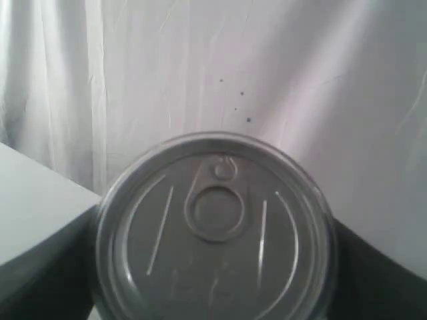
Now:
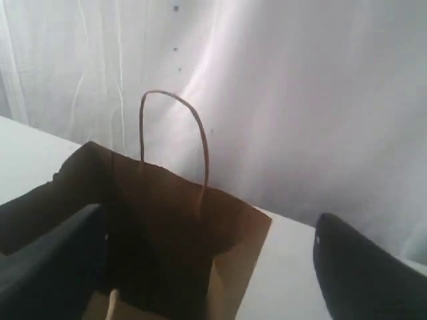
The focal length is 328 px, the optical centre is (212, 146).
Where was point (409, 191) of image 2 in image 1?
out of view
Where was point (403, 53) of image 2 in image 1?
out of view
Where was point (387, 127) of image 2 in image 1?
out of view
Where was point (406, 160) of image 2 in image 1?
out of view
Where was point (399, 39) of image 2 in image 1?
out of view
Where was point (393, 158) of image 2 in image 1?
out of view
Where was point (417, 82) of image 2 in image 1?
out of view
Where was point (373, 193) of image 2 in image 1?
out of view
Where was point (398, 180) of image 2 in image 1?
out of view
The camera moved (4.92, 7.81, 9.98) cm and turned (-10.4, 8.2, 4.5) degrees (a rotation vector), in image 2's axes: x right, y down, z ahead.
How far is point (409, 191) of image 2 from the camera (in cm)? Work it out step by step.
In image 1: out of view, so can't triangulate
Depth ≈ 63.7 cm
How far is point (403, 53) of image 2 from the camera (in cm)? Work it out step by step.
In image 1: out of view, so can't triangulate
Depth ≈ 52.3 cm
